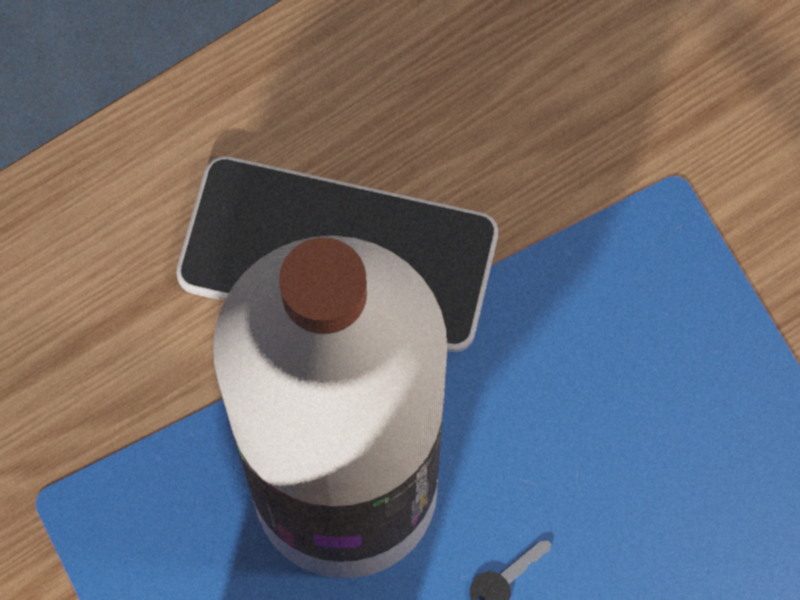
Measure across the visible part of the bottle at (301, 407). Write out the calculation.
True size ≈ 8.6 cm
Opposite edges: (226, 407), (442, 407)
Apparent size = 442 − 226 = 216 px
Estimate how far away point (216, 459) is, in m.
1.032
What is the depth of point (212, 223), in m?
1.061
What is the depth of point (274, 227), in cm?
106.1
